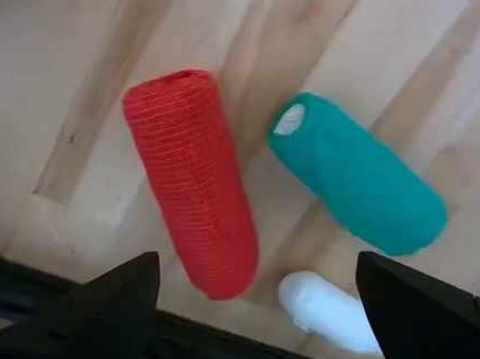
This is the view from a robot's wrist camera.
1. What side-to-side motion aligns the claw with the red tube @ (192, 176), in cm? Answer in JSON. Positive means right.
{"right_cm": -2.4}
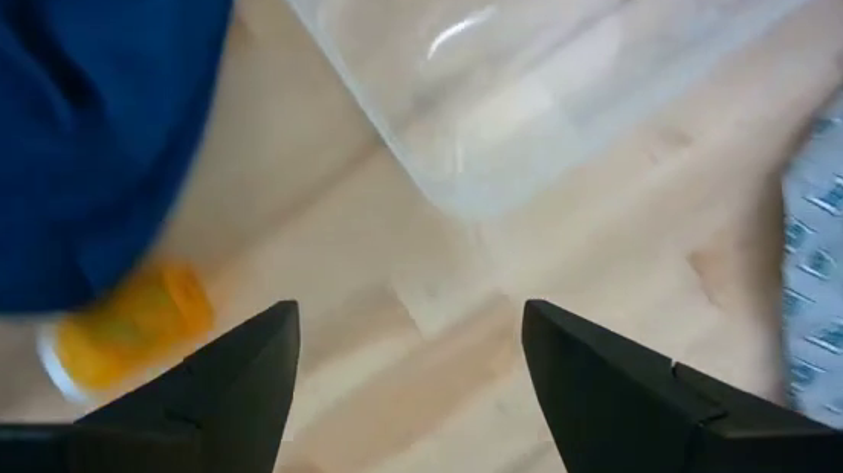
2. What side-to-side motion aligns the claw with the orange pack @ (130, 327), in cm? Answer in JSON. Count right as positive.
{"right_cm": -12.5}
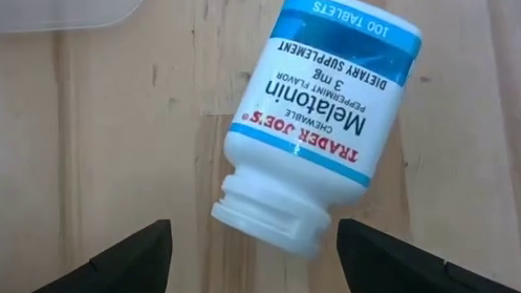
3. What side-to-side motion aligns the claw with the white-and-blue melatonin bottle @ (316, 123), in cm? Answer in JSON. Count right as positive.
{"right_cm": 1.7}
